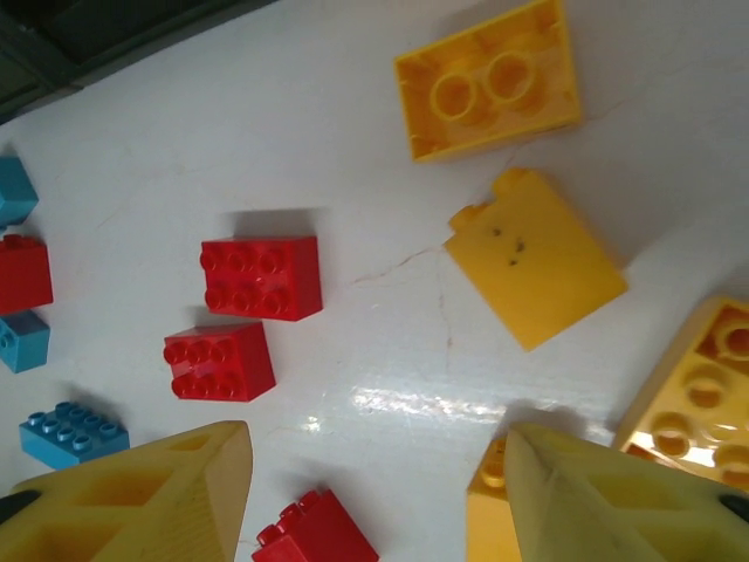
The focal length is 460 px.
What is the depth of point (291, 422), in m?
0.217
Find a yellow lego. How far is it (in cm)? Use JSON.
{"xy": [531, 258], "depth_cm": 12.1}
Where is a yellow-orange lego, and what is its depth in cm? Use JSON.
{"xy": [687, 416], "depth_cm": 12.1}
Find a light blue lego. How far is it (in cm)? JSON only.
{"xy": [25, 333], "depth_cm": 29.7}
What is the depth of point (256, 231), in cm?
20.4
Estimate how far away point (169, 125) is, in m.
0.218
